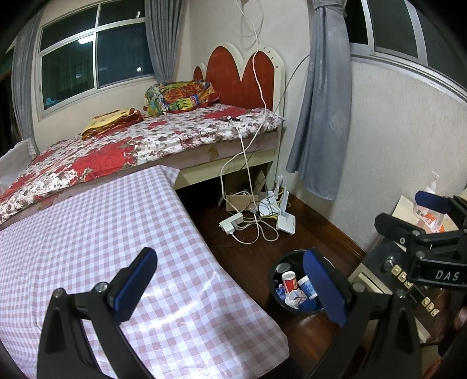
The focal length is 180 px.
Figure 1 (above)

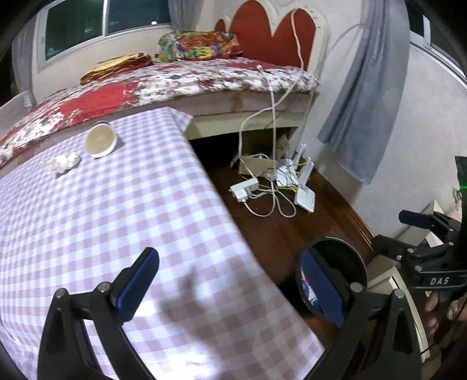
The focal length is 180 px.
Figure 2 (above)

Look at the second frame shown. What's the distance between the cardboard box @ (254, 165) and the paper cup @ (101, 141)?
71.5 cm

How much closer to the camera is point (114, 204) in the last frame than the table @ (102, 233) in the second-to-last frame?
15.2 cm

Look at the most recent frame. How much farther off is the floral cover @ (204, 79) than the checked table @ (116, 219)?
28.9 cm

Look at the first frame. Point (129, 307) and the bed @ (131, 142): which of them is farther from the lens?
the bed @ (131, 142)

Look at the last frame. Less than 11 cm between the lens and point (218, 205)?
no

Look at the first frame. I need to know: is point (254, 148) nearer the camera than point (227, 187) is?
yes

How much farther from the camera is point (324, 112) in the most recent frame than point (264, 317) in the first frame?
47.1 cm

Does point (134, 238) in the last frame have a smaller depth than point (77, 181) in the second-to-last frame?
yes

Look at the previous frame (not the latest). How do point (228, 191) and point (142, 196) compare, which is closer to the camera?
point (142, 196)

